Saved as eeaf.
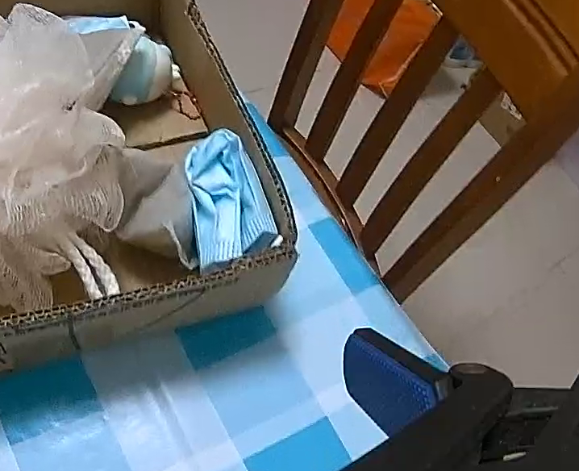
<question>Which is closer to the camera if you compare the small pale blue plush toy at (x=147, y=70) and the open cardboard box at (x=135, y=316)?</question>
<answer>That's the open cardboard box.</answer>
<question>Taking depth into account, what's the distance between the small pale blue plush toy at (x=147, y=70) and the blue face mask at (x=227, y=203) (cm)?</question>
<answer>Close to 11.1 centimetres.</answer>
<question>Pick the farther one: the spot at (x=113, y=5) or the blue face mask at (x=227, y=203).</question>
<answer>I'd go with the spot at (x=113, y=5).</answer>
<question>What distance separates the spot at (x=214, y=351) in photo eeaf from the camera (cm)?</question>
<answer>Its depth is about 32.8 centimetres.</answer>
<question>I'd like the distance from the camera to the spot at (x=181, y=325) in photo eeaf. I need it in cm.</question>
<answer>The spot at (x=181, y=325) in photo eeaf sits about 31.9 centimetres away.</answer>
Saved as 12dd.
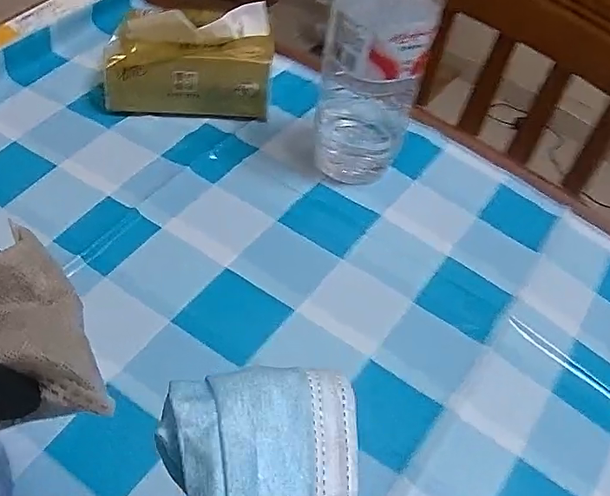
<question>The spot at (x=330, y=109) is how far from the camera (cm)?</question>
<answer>About 44.8 centimetres.</answer>
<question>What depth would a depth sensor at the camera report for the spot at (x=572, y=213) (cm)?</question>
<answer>About 51.0 centimetres.</answer>
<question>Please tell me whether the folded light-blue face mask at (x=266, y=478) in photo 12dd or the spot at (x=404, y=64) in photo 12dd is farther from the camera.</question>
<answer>The spot at (x=404, y=64) in photo 12dd lies farther out.</answer>
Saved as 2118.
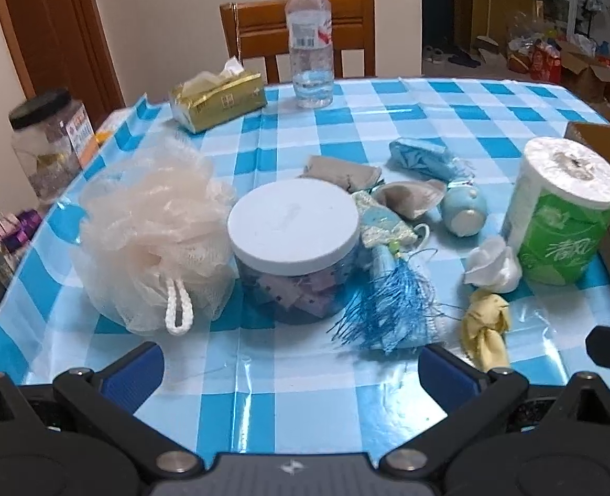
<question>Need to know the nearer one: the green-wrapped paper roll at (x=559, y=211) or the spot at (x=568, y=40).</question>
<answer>That would be the green-wrapped paper roll at (x=559, y=211).</answer>
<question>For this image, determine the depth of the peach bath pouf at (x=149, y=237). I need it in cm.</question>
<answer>The peach bath pouf at (x=149, y=237) sits about 25.0 centimetres away.</answer>
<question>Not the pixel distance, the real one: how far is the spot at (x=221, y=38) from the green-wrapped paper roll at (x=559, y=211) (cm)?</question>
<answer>Straight line: 203.5 centimetres.</answer>
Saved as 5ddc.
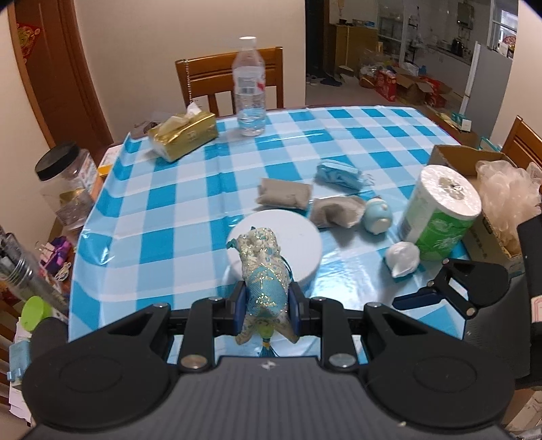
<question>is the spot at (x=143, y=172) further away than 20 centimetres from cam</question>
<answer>Yes.</answer>
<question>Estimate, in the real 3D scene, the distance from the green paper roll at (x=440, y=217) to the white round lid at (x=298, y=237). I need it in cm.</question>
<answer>Close to 17.4 centimetres.</answer>
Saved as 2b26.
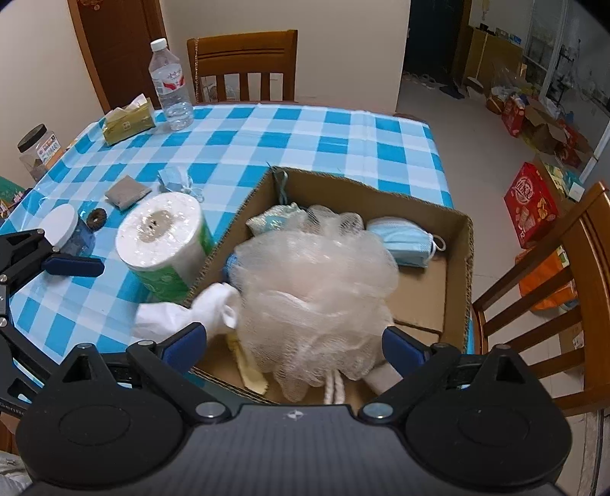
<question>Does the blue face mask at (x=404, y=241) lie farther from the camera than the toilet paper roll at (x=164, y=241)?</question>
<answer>Yes.</answer>
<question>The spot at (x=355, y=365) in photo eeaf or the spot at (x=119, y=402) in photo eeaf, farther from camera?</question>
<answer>That would be the spot at (x=119, y=402) in photo eeaf.</answer>
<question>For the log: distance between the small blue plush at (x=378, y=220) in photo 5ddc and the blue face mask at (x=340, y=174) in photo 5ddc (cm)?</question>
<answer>It's about 11.4 centimetres.</answer>
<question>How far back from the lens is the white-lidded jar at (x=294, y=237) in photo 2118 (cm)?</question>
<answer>Close to 26.6 centimetres.</answer>
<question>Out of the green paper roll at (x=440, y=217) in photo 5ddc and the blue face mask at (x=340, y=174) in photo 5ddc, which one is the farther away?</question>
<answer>I think the blue face mask.</answer>
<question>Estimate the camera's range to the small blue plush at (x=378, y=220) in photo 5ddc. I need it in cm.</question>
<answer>Roughly 31.1 centimetres from the viewpoint.</answer>
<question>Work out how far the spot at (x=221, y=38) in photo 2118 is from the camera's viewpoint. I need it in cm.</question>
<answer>Maybe 184.7 centimetres.</answer>
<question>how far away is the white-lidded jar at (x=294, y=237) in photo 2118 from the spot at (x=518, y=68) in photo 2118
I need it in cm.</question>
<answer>Straight line: 358.1 centimetres.</answer>
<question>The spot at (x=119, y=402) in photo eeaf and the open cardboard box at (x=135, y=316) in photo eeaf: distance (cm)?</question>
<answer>approx 5.5 centimetres</answer>
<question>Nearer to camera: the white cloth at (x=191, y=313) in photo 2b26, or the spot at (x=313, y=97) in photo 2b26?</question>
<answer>The white cloth at (x=191, y=313) in photo 2b26.</answer>
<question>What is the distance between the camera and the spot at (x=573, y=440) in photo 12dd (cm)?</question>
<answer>It's roughly 36.5 centimetres from the lens.</answer>
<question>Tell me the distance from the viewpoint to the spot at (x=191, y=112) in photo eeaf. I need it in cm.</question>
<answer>Its depth is about 38.9 centimetres.</answer>
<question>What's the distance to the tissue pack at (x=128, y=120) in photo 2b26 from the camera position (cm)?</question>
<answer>It's 52.1 centimetres away.</answer>
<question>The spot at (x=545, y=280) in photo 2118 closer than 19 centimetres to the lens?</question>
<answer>No.</answer>
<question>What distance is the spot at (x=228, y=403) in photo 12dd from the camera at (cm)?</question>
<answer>About 13.8 centimetres.</answer>
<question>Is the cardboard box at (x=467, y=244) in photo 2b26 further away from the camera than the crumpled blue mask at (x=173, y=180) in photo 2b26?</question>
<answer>No.</answer>
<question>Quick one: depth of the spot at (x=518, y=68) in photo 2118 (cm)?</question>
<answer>283.7 centimetres, roughly.</answer>
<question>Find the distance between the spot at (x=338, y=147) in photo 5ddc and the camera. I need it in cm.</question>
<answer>It's 48.8 centimetres away.</answer>
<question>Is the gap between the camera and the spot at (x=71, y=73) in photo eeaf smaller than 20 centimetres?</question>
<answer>No.</answer>
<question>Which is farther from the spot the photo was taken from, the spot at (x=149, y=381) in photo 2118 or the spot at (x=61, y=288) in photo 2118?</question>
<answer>The spot at (x=61, y=288) in photo 2118 lies farther out.</answer>
